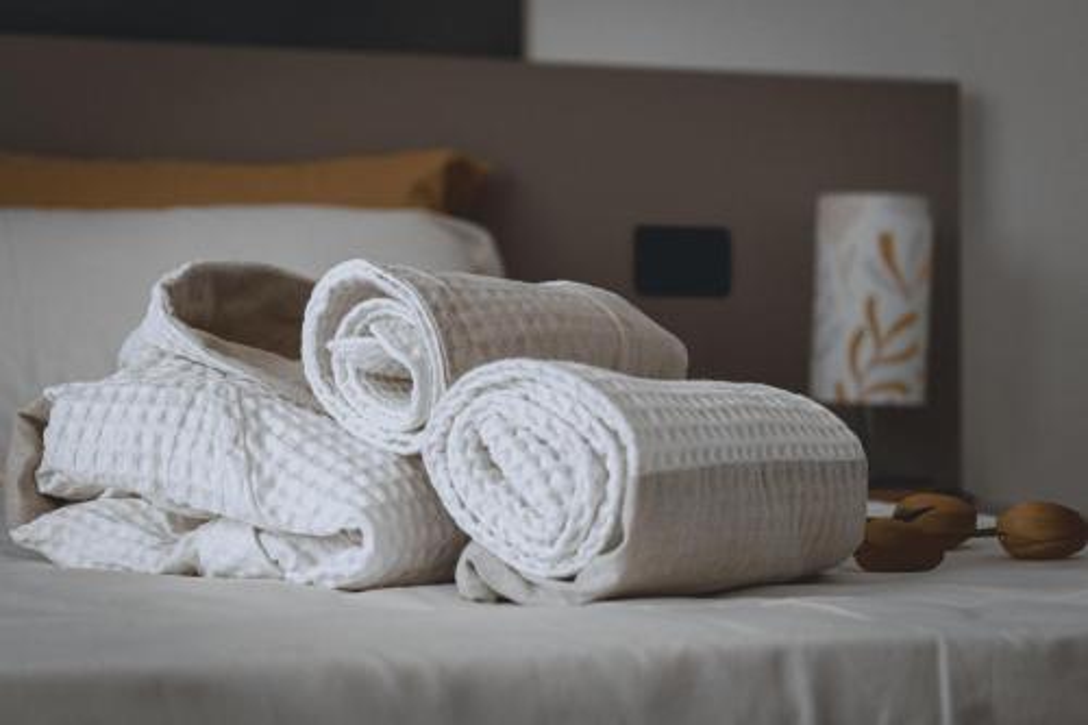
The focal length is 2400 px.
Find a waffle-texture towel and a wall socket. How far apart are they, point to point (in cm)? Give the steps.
Waffle-texture towel: at (638, 482), depth ≈ 142.6 cm
Wall socket: at (684, 260), depth ≈ 309.7 cm
Difference in the image plane ≈ 23.8 cm
Depth difference = 309.7 - 142.6 = 167.1 cm
Total distance = √(difference in the image plane² + depth difference²) = √(23.8² + 167.1²) = 168.8 cm
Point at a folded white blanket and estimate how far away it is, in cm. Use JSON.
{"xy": [223, 456], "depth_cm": 156.4}
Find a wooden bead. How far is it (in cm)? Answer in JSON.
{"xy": [941, 517], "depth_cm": 177.2}
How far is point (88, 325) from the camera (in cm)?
242.4
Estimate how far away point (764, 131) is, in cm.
315.8
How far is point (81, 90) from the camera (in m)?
2.931
